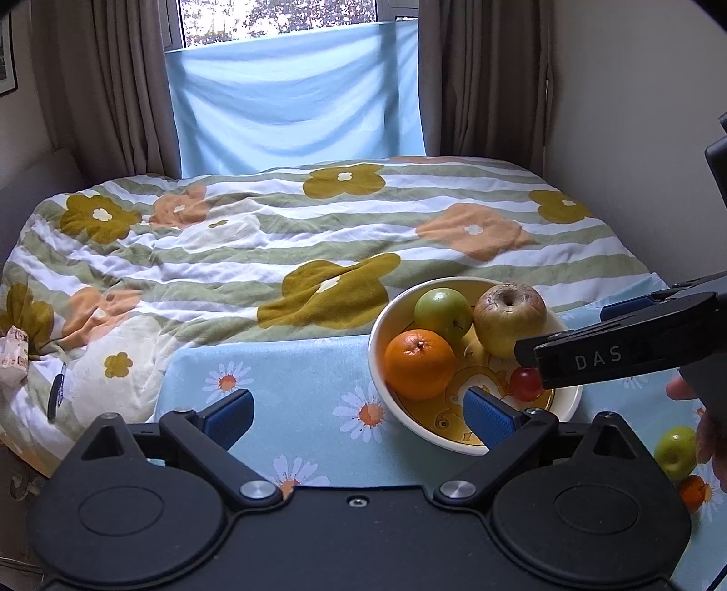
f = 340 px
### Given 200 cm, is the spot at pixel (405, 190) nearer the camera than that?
Yes.

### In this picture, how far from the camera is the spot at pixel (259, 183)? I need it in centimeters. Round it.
106

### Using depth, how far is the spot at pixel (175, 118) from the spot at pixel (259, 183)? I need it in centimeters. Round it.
70

